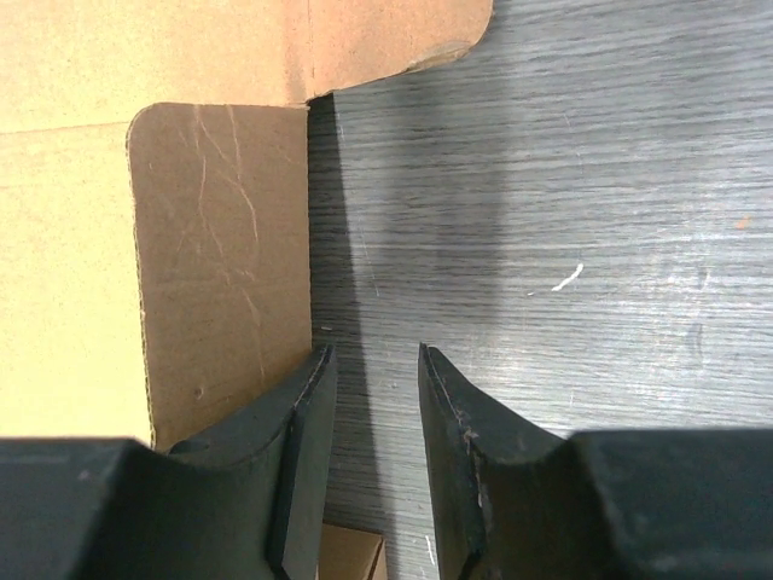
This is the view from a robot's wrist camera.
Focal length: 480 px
### Tell me how far the end effector's fingertips are from the box @ (153, 208).
Estimated at 0.075 metres.

